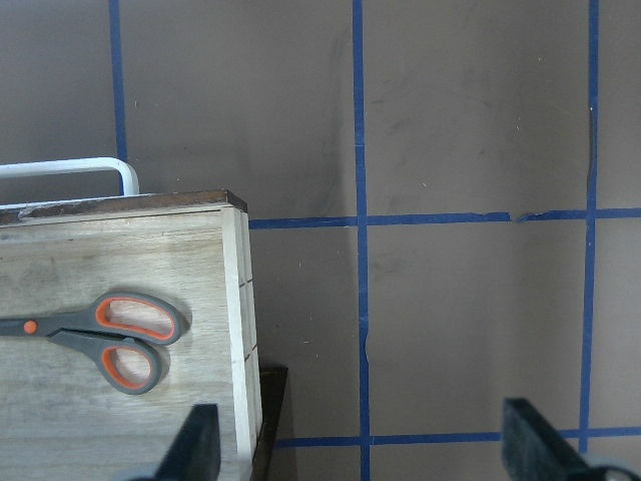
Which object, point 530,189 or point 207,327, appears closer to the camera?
point 207,327

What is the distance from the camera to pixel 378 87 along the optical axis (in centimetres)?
46.8

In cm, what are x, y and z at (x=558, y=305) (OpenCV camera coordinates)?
(24.9, 6.6, 49.0)

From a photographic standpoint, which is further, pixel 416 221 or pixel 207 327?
pixel 416 221

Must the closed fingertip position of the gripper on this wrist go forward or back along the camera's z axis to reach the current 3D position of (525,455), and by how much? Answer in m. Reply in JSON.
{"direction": "back", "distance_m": 0.032}

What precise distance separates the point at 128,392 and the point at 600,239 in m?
0.472

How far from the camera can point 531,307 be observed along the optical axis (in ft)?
1.607

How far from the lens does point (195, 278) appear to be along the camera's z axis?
373mm

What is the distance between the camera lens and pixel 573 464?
11.0 centimetres

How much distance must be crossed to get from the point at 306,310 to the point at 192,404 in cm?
15.9

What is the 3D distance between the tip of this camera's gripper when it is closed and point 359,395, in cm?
35.6

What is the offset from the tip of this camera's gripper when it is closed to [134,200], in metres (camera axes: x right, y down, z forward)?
(-0.137, -0.085, 0.149)

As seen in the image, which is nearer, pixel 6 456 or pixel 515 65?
pixel 6 456

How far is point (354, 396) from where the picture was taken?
499mm

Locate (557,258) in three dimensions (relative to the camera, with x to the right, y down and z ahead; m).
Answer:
(0.246, 0.016, 0.485)

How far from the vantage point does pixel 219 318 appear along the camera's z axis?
37.2 centimetres

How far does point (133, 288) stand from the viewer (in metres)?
0.372

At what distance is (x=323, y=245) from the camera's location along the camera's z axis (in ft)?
1.586

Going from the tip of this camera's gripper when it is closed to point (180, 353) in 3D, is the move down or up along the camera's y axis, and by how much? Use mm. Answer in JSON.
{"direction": "down", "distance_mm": 31}

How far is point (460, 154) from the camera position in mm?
474

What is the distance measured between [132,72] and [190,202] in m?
0.237

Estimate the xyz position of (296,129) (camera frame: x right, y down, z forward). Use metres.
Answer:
(-0.025, -0.114, 0.472)

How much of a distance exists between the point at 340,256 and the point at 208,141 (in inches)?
7.00

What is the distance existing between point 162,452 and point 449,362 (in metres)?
0.294

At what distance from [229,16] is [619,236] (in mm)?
457
